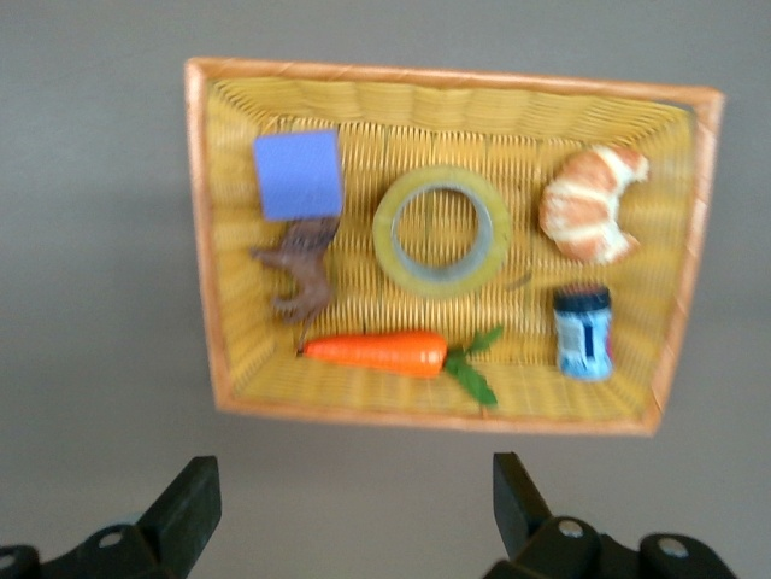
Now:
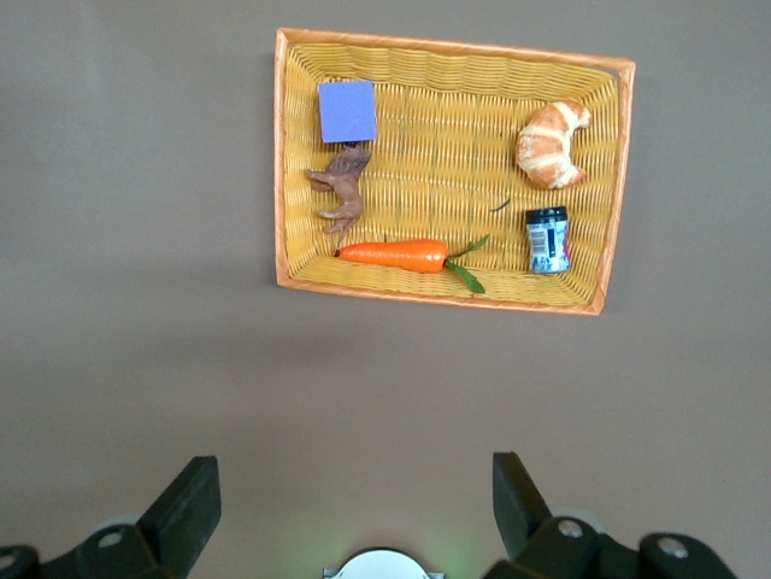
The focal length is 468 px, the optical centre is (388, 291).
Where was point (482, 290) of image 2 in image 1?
[494, 400]
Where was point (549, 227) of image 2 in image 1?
[587, 322]
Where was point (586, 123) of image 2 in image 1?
[642, 178]
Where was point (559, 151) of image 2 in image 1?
[603, 218]
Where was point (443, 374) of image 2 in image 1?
[445, 488]
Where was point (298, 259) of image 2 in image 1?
[245, 366]
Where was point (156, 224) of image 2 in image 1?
[62, 314]
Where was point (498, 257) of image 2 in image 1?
[514, 346]
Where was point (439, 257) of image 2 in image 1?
[435, 357]
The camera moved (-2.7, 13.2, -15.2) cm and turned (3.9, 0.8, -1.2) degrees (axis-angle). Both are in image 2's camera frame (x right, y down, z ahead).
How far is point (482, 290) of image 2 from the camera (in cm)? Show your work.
Match in image 1: (494, 400)
Lens distortion: small
With the camera's turn undone = (494, 400) rotated by (-3.9, -0.8, 1.2) degrees = (486, 436)
Parallax in y = 436 - 290 = 146 px
Pixels from centre = 436 - 291 = 145 px
Depth = (focal length * move down - pixels from centre * move ahead) / parallax = (468 * 13.2 - 145 * (-15.2)) / 146 = (6177.6 - (-2204)) / 146 = 8381.6 / 146 = 57.4 cm
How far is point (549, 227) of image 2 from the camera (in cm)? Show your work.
Match in image 1: (587, 322)
Lens distortion: small
With the camera's turn undone = (587, 322) rotated by (-3.9, -0.8, 1.2) degrees = (580, 358)
Parallax in y = 358 - 227 = 131 px
Pixels from centre = 358 - 291 = 67 px
Depth = (focal length * move down - pixels from centre * move ahead) / parallax = (468 * 13.2 - 67 * (-15.2)) / 131 = (6177.6 - (-1018.4)) / 131 = 7196 / 131 = 54.9 cm
